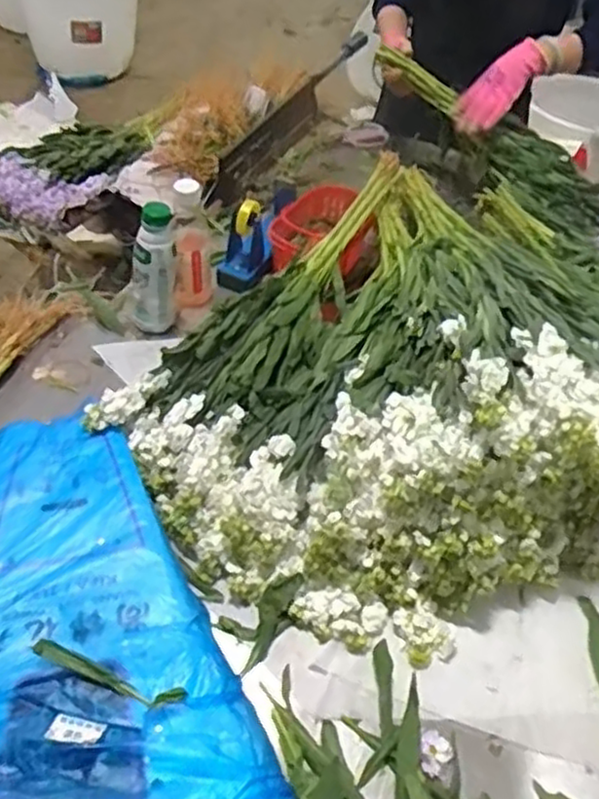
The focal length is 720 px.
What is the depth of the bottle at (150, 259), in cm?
106.1
